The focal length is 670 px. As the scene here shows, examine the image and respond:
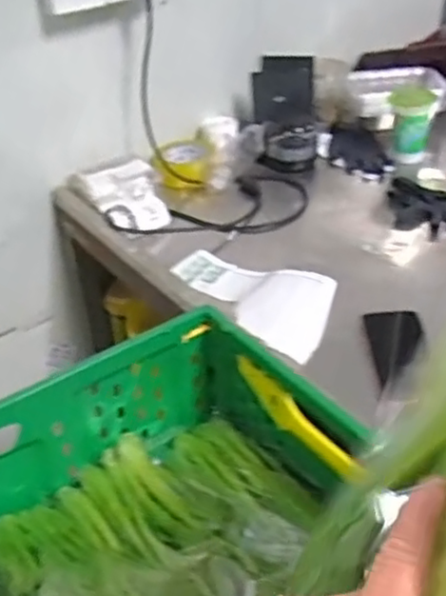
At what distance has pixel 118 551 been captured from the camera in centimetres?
57.9

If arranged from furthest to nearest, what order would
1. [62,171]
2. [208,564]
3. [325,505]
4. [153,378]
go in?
[62,171]
[153,378]
[325,505]
[208,564]

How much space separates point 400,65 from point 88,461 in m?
1.033

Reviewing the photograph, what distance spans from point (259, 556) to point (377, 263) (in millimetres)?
522

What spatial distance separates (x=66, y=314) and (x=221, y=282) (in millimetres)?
434

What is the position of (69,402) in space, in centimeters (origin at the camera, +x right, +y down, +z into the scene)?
(-15.3, 10.4, 65.5)

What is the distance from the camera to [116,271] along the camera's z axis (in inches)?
39.90

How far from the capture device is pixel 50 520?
648mm

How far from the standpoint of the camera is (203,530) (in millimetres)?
602

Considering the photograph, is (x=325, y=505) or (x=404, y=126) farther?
(x=404, y=126)

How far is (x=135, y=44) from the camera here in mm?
1047

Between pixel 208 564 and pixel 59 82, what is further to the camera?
pixel 59 82

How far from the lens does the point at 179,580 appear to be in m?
0.529

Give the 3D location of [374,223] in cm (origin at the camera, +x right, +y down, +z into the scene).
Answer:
(22.7, -11.3, 102.4)

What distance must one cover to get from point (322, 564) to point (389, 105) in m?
0.981

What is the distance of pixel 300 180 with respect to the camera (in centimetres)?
115.3

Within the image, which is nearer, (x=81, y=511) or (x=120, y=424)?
(x=81, y=511)

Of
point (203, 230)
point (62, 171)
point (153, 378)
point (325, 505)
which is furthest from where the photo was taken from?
point (62, 171)

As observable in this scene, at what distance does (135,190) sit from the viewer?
1.100m

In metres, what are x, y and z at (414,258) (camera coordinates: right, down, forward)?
(0.276, -0.057, 0.983)

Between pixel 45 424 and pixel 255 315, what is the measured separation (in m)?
0.306

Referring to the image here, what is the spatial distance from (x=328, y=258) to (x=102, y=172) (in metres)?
0.408

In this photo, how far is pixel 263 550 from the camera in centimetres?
56.2
